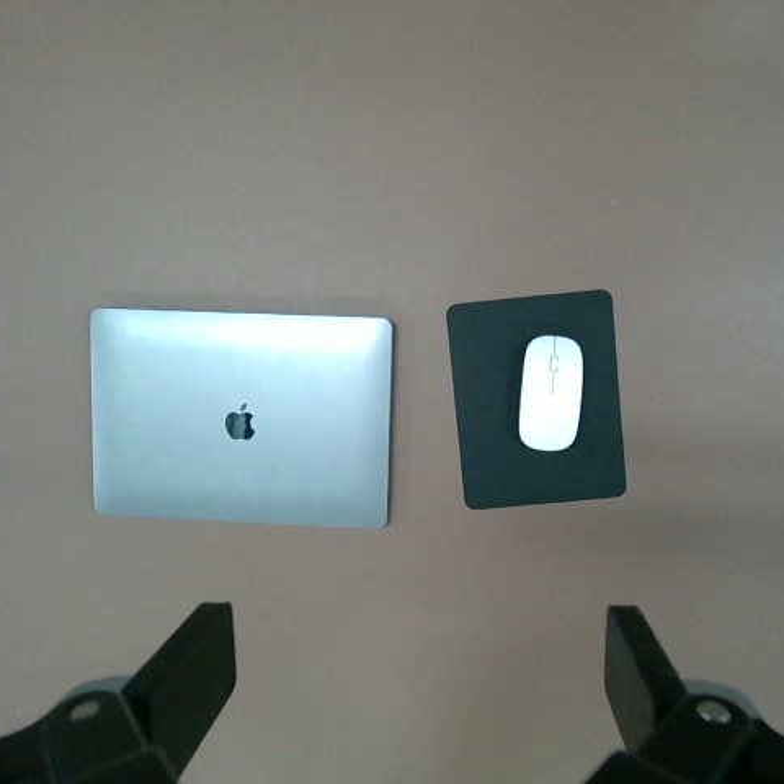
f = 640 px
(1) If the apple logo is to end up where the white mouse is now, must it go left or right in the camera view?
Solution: Right
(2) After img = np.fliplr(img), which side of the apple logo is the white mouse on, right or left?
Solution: Left
